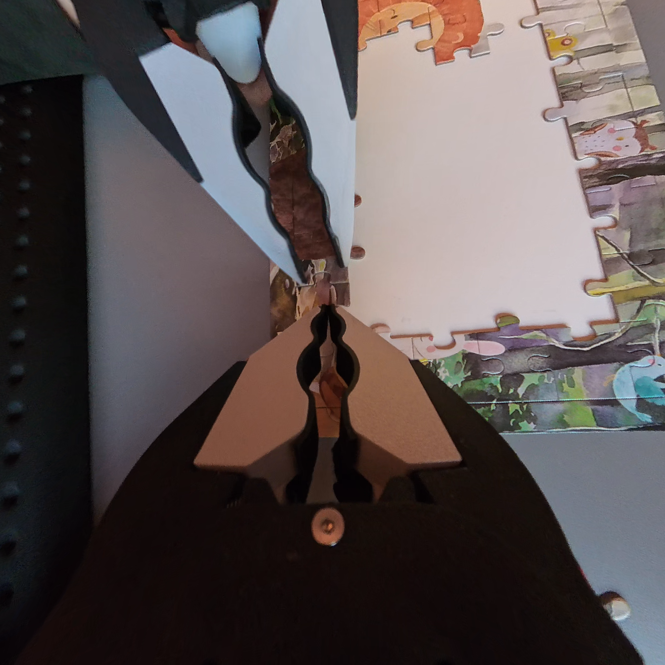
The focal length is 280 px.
When point (x=60, y=178) and point (x=322, y=29) are compared by camera distance, the farther is point (x=60, y=178).
When point (x=628, y=263) and point (x=30, y=107) are compared by camera distance, the farther is point (x=30, y=107).
When point (x=463, y=37) and point (x=277, y=64) are compared by camera distance, the farther is point (x=463, y=37).
The range from the camera to point (x=608, y=144) is 6 inches.
The estimated distance from point (x=277, y=64) to point (x=30, y=107) is 9 inches.
